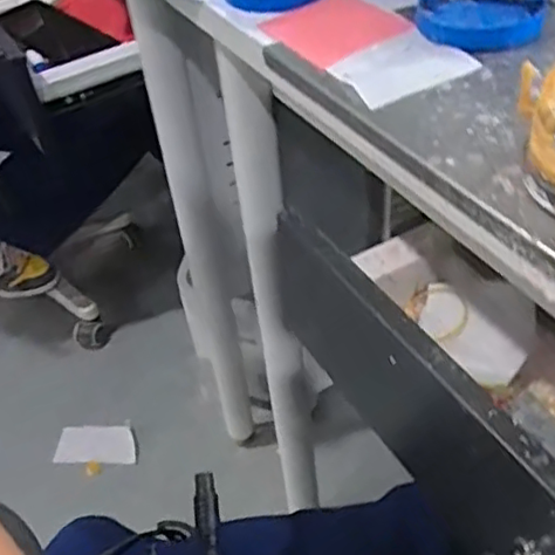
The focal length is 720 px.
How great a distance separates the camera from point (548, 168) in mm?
310

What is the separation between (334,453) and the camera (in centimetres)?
122.0

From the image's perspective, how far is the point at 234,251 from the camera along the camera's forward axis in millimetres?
1045

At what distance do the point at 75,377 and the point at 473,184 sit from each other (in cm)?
123.1

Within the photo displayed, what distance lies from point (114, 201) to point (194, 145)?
692mm

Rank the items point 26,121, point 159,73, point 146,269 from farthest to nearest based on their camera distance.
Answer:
point 146,269 > point 26,121 > point 159,73

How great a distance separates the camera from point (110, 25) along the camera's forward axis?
0.918 metres

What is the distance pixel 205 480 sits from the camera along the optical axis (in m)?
0.336

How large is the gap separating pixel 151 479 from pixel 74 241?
0.601m

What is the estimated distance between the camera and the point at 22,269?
140.3 cm

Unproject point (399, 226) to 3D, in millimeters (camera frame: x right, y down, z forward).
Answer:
(93, -39, 545)

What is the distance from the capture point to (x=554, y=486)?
32.0cm

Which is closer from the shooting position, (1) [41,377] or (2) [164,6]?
(2) [164,6]

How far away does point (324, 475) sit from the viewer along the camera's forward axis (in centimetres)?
121.1

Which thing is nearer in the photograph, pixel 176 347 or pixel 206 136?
pixel 206 136

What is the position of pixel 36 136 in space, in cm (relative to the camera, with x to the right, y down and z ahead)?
(-37.1, -21.8, 111.9)

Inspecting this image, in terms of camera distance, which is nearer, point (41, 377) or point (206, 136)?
point (206, 136)

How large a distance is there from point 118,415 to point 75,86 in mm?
760

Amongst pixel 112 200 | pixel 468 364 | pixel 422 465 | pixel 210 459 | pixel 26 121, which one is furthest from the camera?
pixel 112 200

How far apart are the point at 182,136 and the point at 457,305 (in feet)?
1.724

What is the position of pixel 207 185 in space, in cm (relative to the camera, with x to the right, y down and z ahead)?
(-9.4, -12.5, 97.9)

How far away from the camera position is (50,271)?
1.416 meters
